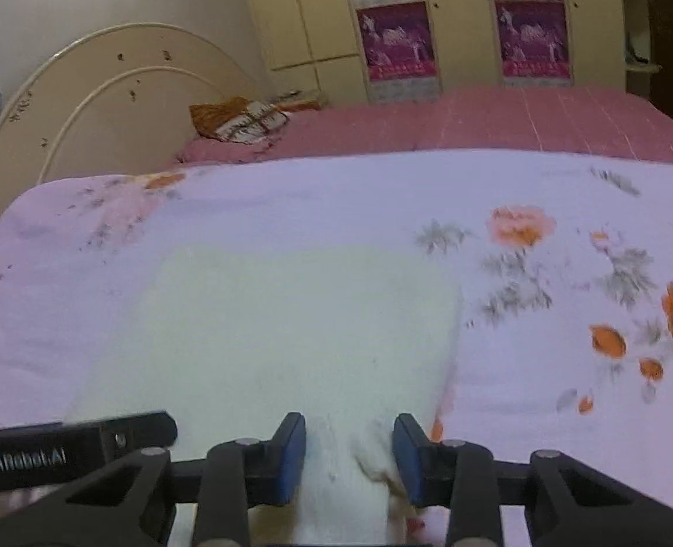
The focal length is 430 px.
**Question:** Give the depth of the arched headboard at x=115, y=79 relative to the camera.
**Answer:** 1.276 meters

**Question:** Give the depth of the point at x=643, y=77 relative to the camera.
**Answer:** 2.044 meters

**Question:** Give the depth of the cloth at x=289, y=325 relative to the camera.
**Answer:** 0.222 meters

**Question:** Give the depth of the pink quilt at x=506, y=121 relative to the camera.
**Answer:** 1.290 meters

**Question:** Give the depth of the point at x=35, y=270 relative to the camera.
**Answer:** 0.412 meters

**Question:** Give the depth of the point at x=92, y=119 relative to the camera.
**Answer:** 1.208 meters

